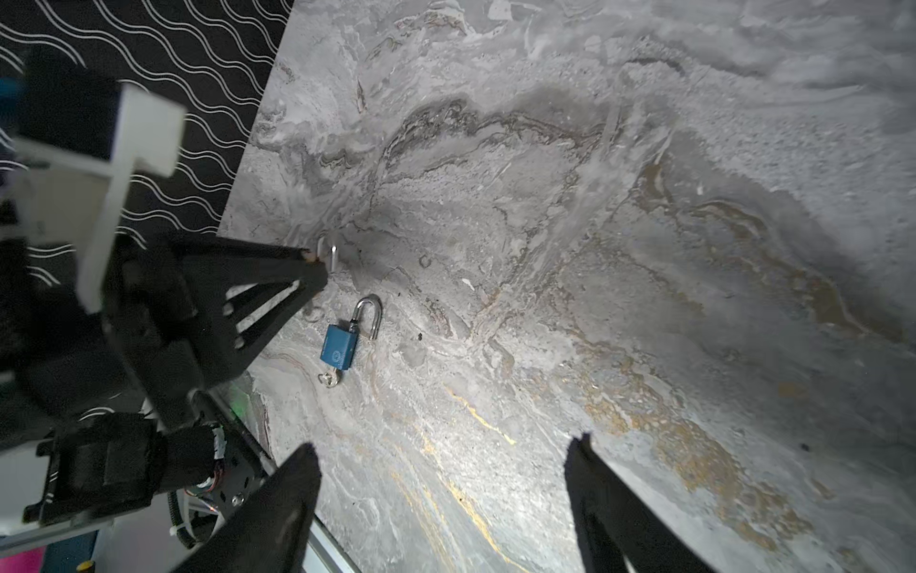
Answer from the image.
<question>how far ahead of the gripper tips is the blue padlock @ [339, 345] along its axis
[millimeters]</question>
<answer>The forward offset of the blue padlock @ [339, 345] from the gripper's fingertips along the gripper's pointing direction is 194 mm.</answer>
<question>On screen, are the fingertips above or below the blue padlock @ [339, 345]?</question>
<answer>In the photo, the fingertips are below the blue padlock @ [339, 345].</answer>
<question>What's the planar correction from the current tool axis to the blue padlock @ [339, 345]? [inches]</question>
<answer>Aligning the claw with the blue padlock @ [339, 345] in the gripper's own frame takes 3.9 in to the left and 4.3 in down.</answer>
